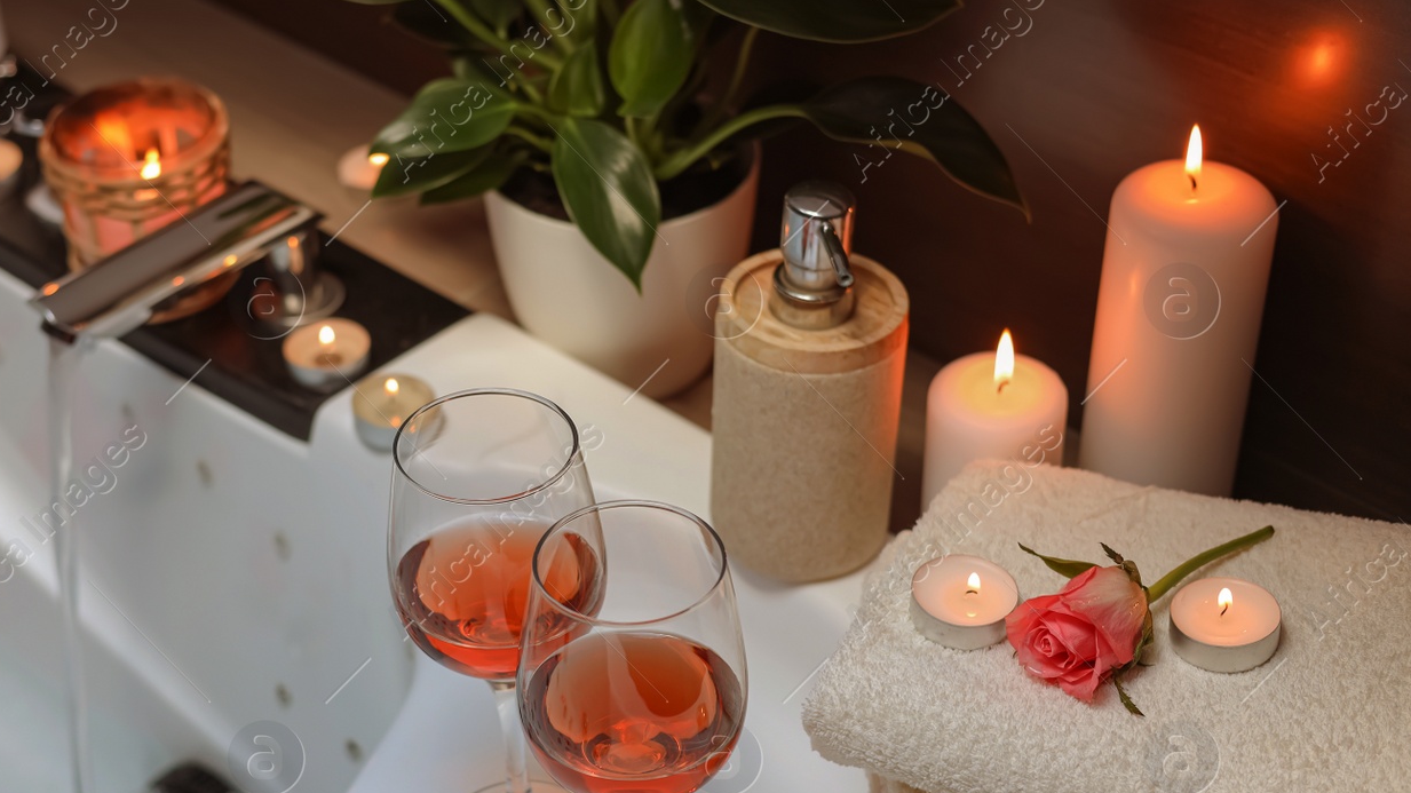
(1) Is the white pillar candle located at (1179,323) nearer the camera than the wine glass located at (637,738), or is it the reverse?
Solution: The wine glass.
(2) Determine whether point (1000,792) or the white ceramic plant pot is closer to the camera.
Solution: Point (1000,792).
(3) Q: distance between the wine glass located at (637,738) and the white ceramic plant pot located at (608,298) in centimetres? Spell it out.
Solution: Thirty-six centimetres.
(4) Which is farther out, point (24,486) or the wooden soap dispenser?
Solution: Point (24,486).
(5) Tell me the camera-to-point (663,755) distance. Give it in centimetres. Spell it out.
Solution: Ninety-one centimetres.
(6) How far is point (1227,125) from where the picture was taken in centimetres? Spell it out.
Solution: One hundred seven centimetres.
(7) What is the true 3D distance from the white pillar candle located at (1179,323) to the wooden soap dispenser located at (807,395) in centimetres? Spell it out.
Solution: Sixteen centimetres.
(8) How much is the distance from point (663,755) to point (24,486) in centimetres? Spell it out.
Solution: Sixty-six centimetres.
